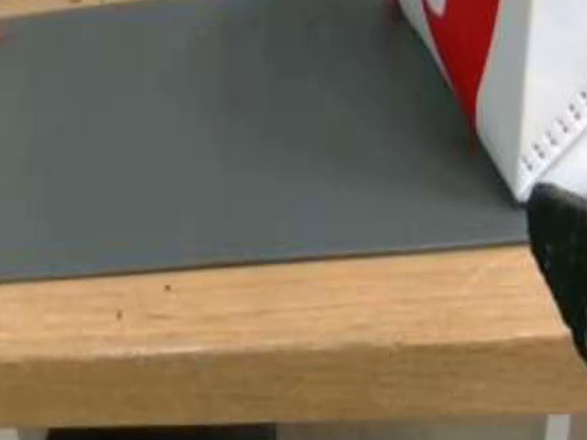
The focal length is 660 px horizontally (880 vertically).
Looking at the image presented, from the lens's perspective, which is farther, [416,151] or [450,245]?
[416,151]

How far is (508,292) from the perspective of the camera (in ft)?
0.68

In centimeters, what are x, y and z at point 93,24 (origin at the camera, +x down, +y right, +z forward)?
(-12.2, -16.9, 52.8)

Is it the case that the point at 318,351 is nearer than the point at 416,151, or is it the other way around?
the point at 318,351

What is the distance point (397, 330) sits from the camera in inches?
7.72

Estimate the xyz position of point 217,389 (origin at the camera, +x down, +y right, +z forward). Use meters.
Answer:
(0.038, -0.023, 0.194)

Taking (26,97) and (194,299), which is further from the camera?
(26,97)

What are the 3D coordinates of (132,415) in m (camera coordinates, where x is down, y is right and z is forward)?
(0.045, -0.050, 0.197)

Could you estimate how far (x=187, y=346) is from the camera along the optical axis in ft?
0.64

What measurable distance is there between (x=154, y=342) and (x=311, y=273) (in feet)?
0.18

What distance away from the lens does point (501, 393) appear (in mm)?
190

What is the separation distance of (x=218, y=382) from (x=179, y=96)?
7.98 inches

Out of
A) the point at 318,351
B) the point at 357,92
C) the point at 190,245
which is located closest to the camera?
the point at 318,351

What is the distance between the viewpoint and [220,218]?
0.25 metres

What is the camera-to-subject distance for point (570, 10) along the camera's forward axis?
21.6cm

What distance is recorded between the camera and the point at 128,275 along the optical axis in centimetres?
22.7

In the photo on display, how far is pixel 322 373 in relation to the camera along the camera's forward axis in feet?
0.63

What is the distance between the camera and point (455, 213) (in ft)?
0.80

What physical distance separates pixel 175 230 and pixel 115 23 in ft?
1.04

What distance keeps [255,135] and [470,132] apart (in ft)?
0.32

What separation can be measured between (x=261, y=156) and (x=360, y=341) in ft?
0.38

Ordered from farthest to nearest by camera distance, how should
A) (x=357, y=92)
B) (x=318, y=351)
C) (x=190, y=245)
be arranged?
(x=357, y=92) > (x=190, y=245) > (x=318, y=351)

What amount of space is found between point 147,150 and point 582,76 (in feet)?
0.61
